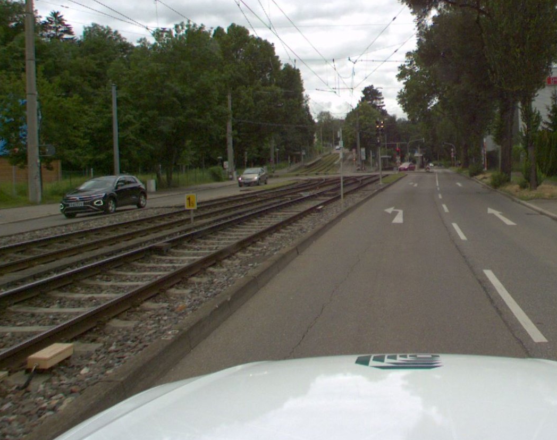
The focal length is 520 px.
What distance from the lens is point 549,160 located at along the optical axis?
32.1 meters

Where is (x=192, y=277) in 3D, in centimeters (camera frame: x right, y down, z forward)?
(-107, 75, 769)

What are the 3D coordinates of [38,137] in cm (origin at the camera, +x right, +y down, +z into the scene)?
(-1303, -480, 3253)

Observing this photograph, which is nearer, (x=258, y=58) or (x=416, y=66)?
(x=416, y=66)

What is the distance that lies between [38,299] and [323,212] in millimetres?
10265

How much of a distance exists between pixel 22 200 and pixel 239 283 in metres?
34.5

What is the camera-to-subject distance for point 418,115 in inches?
2451

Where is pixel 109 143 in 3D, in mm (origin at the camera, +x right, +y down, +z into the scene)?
(-11393, -5575, 39717)

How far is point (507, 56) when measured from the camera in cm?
1924

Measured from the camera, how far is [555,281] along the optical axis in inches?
247

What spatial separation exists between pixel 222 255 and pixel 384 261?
2.85m

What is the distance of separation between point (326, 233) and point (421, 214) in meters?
5.05

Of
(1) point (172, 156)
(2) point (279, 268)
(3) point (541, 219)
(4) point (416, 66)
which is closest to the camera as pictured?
(2) point (279, 268)

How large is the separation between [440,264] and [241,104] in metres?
67.0

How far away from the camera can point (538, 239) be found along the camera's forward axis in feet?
31.8

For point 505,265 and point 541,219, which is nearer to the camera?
point 505,265

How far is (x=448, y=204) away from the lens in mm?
18912

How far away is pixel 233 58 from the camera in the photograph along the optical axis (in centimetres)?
7561

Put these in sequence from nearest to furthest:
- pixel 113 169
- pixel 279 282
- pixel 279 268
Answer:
pixel 279 282 < pixel 279 268 < pixel 113 169

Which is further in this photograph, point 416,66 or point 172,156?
point 416,66

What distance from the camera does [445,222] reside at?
1303 cm

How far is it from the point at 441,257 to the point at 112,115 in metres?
35.0

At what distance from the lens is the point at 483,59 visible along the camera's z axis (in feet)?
82.4
